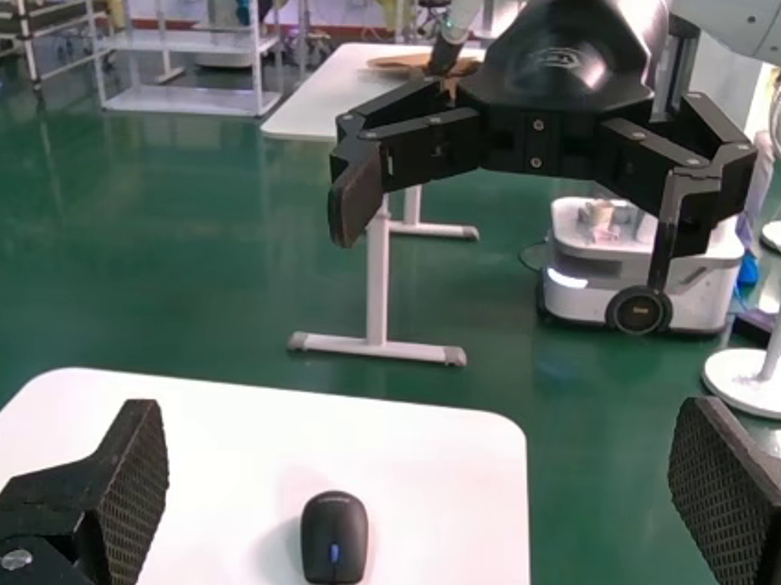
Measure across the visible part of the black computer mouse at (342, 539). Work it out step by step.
True size ≈ 5.6 cm
Edge pixels: (301, 539), (367, 539)
Apparent size = 367 - 301 = 66 px
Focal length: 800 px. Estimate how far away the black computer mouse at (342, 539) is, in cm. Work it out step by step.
Distance from the camera = focal length · true size / apparent size = 800 · 5.6 / 66 = 67.9 cm
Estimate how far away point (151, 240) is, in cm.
309.7
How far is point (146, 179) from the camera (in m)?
3.610
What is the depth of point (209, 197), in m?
3.468
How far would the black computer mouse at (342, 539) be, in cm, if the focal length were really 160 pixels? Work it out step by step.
Distance from the camera = focal length · true size / apparent size = 160 · 5.6 / 66 = 13.6 cm
